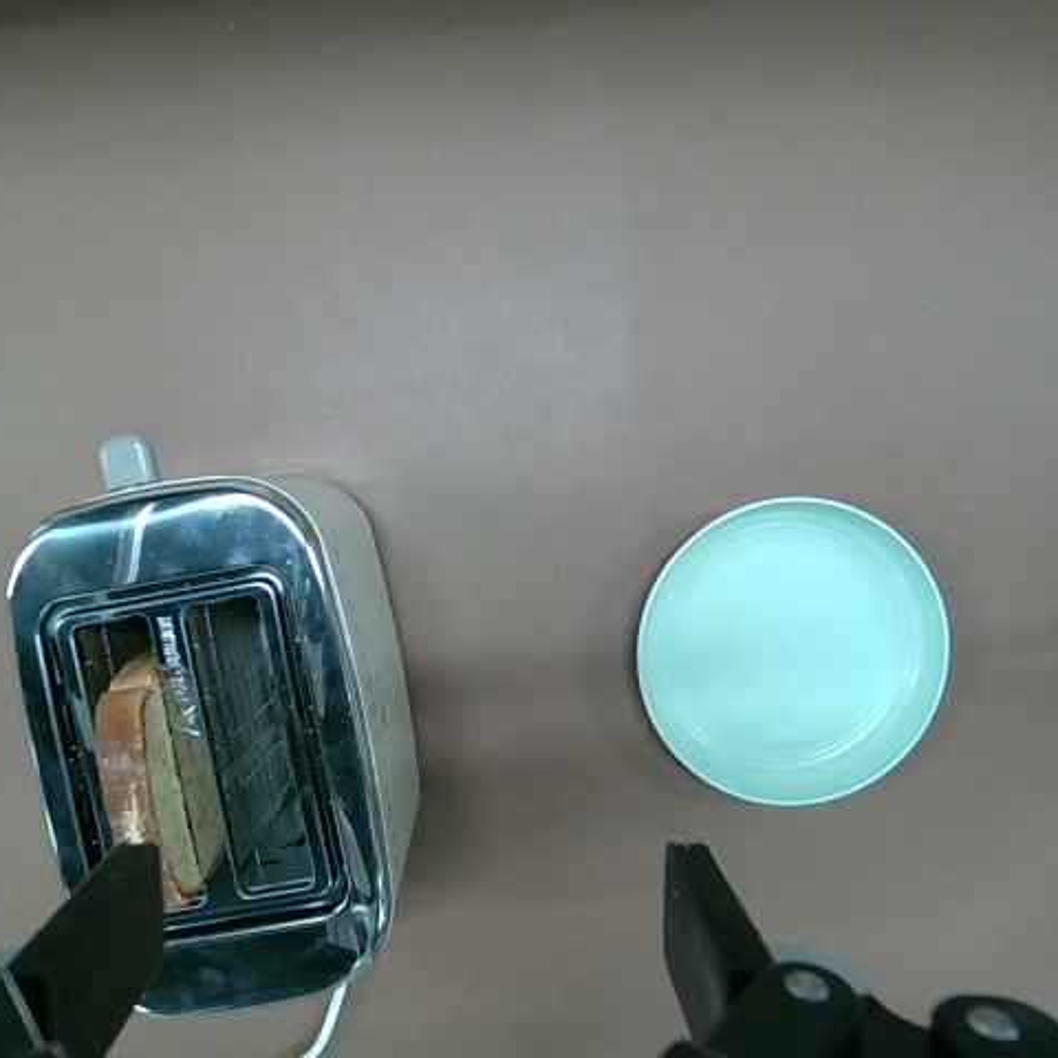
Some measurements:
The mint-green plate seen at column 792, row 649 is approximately 20.0 cm in width.
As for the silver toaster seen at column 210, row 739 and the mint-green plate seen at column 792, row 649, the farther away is the mint-green plate.
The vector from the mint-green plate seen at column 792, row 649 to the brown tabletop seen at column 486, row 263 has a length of 32.0 cm.
